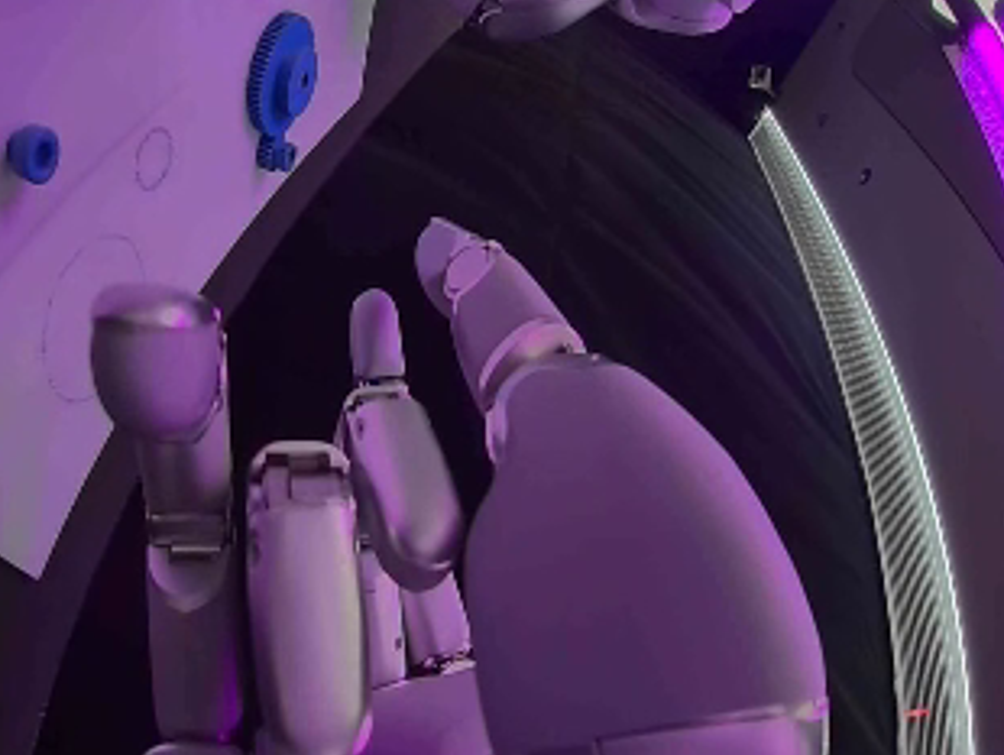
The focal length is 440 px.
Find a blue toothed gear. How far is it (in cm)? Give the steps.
Pixel: (280, 79)
Opposite edges: (281, 14), (281, 170)
Apparent size = 170 - 14 = 156 px
Physical size ~ 7.6 cm
Depth = focal length * physical size / apparent size = 440 * 7.6 / 156 = 21.4 cm
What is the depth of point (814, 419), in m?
1.163
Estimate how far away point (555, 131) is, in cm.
125.2
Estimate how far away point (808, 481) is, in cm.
101.4
